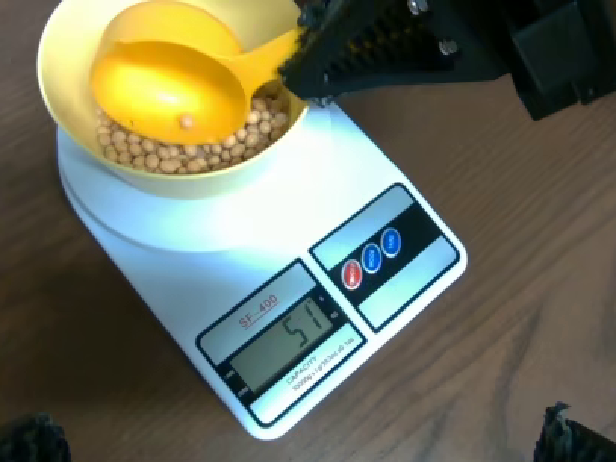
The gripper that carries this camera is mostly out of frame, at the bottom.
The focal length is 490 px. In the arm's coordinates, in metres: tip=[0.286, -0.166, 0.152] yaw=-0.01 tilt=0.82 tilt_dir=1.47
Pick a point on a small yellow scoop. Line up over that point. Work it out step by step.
Small yellow scoop: at (168, 84)
Where the gripper would land: (272, 454)
Offset right in the image ≈ -0.049 m
Offset up in the image ≈ 0.138 m
Image right, in the arm's axes = (cos(yaw), sin(yaw)) = (cos(-0.01), sin(-0.01)) = (1.000, -0.010)
Image up, in the arm's axes = (-sin(yaw), cos(yaw)) = (0.010, 1.000)
Move = offset right × image right + offset up × image up = -0.049 × (1.000, -0.010) + 0.138 × (0.010, 1.000) = (-0.048, 0.138) m
Target = tip + move = (0.286, -0.166) + (-0.048, 0.138) = (0.238, -0.028) m
Length of the move = √((-0.048)² + 0.138²) = 0.146 m
Lined up before the move (within 0.02 m)? 0.146 ≥ 0.02, so no
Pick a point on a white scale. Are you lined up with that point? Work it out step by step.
White scale: at (317, 288)
Where the gripper would land: (272, 454)
Offset right in the image ≈ 0.019 m
Offset up in the image ≈ 0.080 m
Image right, in the arm's axes = (cos(yaw), sin(yaw)) = (cos(-0.01), sin(-0.01)) = (1.000, -0.010)
Image up, in the arm's axes = (-sin(yaw), cos(yaw)) = (0.010, 1.000)
Move = offset right × image right + offset up × image up = 0.019 × (1.000, -0.010) + 0.080 × (0.010, 1.000) = (0.020, 0.080) m
Target = tip + move = (0.286, -0.166) + (0.020, 0.080) = (0.306, -0.086) m
Length of the move = √(0.020² + 0.080²) = 0.082 m
Lined up (within 0.02 m)? 0.082 ≥ 0.02, so no
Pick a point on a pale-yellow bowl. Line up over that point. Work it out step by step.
Pale-yellow bowl: at (65, 61)
Where the gripper would land: (272, 454)
Offset right in the image ≈ -0.100 m
Offset up in the image ≈ 0.161 m
Image right, in the arm's axes = (cos(yaw), sin(yaw)) = (cos(-0.01), sin(-0.01)) = (1.000, -0.010)
Image up, in the arm's axes = (-sin(yaw), cos(yaw)) = (0.010, 1.000)
Move = offset right × image right + offset up × image up = -0.100 × (1.000, -0.010) + 0.161 × (0.010, 1.000) = (-0.098, 0.162) m
Target = tip + move = (0.286, -0.166) + (-0.098, 0.162) = (0.188, -0.004) m
Length of the move = √((-0.098)² + 0.162²) = 0.189 m
Lined up before the move (within 0.02 m)? 0.189 ≥ 0.02, so no
